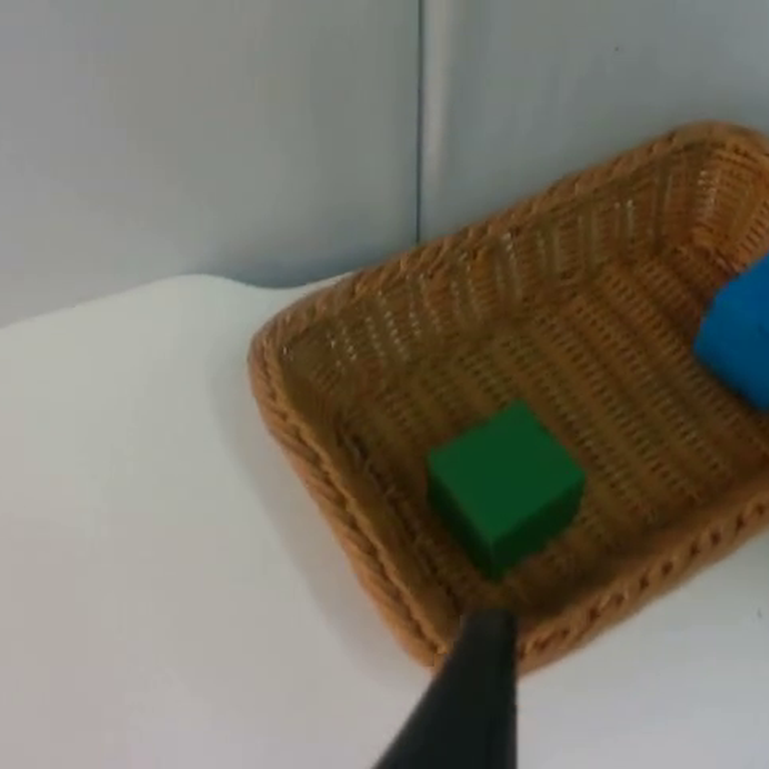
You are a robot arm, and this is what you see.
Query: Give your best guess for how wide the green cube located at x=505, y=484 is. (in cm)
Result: 5.9 cm.
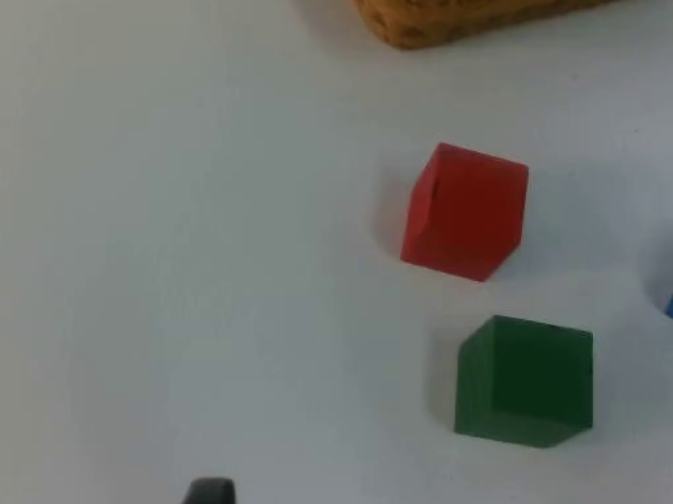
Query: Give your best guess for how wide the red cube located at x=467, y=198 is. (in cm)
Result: 6.2 cm.
